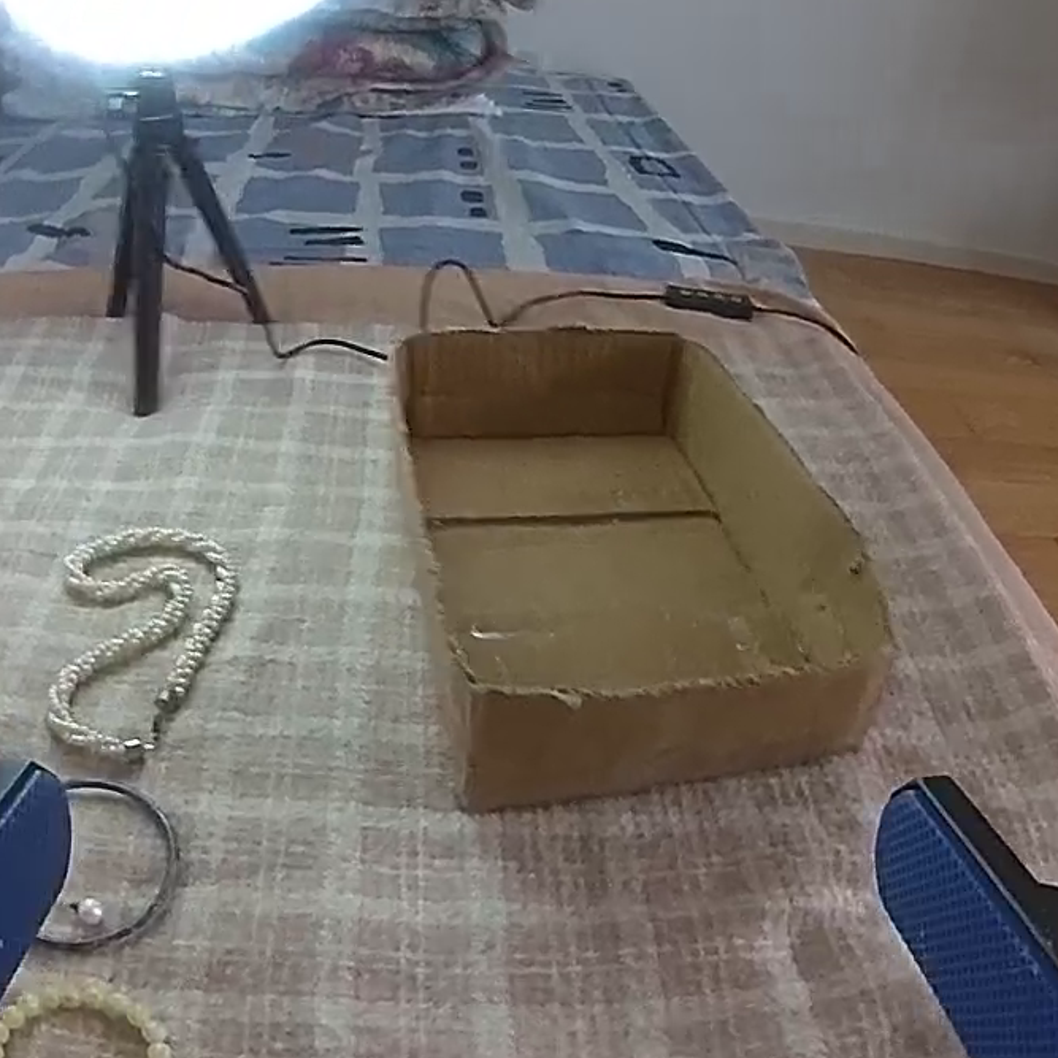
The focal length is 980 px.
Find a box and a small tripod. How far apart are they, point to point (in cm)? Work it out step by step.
Box: pixel (655, 601), depth: about 43.8 cm
Small tripod: pixel (161, 157), depth: about 54.7 cm
Difference across the image: about 36.8 cm
Depth difference = 54.7 - 43.8 = 10.9 cm
Total distance = sqrt(difference across the image^2 + depth difference^2) = sqrt(36.8^2 + 10.9^2) = 38.4 cm
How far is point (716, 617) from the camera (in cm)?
42.3
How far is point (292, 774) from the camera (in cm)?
34.8
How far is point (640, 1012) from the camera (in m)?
0.274
